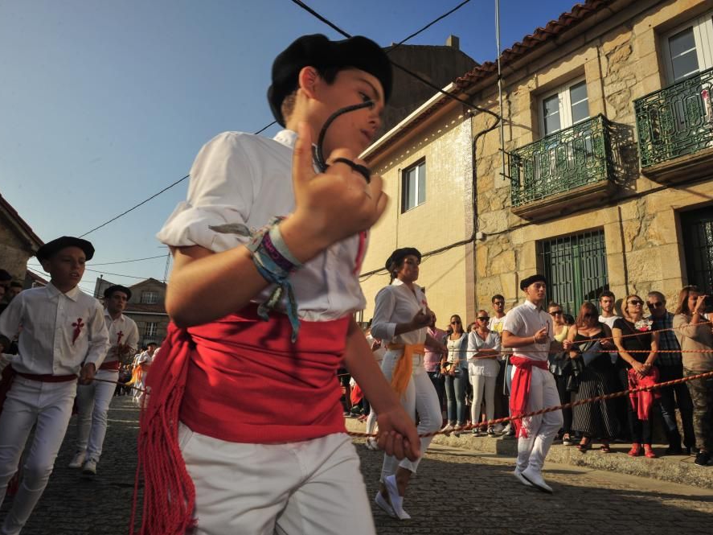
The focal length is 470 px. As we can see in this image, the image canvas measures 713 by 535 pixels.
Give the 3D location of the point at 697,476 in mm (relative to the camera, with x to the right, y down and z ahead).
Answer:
(3874, 2374, 5351)

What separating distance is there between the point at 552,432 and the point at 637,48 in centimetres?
859

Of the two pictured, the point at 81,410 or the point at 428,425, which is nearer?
the point at 428,425

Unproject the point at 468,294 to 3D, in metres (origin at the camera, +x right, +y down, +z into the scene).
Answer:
(2.90, 0.71, 12.20)

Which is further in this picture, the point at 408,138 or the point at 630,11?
the point at 408,138

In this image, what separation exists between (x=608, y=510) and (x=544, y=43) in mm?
10491

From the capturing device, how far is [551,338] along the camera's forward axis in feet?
18.3

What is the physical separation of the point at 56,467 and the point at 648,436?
739cm

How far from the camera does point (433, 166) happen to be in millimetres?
14533

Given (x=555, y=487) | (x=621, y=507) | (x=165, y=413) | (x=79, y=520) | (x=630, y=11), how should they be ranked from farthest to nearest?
(x=630, y=11)
(x=555, y=487)
(x=621, y=507)
(x=79, y=520)
(x=165, y=413)

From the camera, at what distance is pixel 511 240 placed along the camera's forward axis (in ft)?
37.5

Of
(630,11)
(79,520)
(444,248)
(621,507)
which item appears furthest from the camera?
(444,248)

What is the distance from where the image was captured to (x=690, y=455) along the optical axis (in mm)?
5980

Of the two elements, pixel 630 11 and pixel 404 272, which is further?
pixel 630 11

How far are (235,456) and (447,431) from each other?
153 cm

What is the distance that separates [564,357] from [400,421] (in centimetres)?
647

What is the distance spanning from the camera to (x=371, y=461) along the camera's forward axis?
20.8ft

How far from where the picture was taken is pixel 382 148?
16.8m

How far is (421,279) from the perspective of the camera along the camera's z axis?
1428cm

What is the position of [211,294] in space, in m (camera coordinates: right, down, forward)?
(-0.26, 0.05, 0.84)

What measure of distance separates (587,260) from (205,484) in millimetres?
10482

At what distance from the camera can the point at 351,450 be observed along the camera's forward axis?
1301 mm

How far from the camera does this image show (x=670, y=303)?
832 cm
